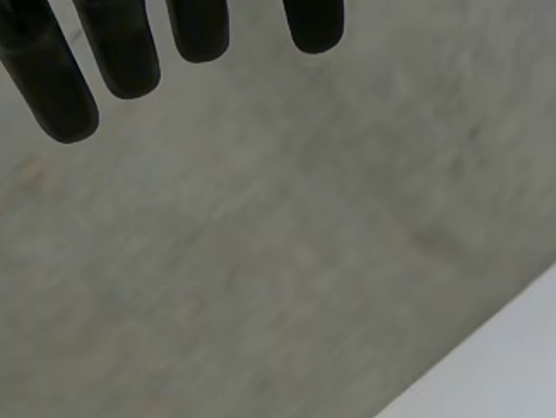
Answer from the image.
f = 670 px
How far into the scene is pixel (288,367), counting from the camera, in inches? Write numbers in words.
=> twenty-seven inches
What is the direct line distance between pixel (390,362) and pixel (483,143), in inches? Write numbers in words.
=> ten inches
Pixel (543,38) is how far from pixel (440,381), in inches? Write numbers in words.
=> fifteen inches
What's the straight distance from pixel (478,65) over to pixel (288,367), in inches? Write numbers in words.
=> fifteen inches
